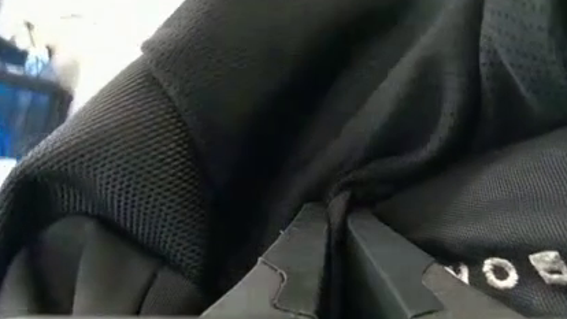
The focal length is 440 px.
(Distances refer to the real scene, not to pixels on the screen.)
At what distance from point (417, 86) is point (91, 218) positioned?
8.5 cm

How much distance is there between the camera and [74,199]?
10.5 cm

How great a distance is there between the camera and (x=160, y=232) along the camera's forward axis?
0.106 metres

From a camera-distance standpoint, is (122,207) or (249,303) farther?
(122,207)

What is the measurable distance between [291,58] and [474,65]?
46 mm

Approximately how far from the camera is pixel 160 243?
0.107 metres

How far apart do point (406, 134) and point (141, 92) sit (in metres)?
0.066

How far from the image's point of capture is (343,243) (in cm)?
9.1

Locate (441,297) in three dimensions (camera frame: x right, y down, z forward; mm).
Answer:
(22, 19, 61)

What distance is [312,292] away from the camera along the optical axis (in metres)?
0.063

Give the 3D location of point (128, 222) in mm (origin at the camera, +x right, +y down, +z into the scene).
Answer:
(-36, 15, 105)

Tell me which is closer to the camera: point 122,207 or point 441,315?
point 441,315

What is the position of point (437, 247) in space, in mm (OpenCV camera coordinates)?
(35, 20, 101)

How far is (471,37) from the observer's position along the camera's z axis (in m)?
0.104

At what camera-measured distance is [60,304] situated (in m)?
0.111

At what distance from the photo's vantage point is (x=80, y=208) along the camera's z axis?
106 millimetres

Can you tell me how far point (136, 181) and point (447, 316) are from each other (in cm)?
7.4

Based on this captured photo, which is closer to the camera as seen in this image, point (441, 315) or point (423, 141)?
point (441, 315)

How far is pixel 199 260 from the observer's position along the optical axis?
11.0 centimetres

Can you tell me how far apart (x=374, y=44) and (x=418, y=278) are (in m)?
0.076
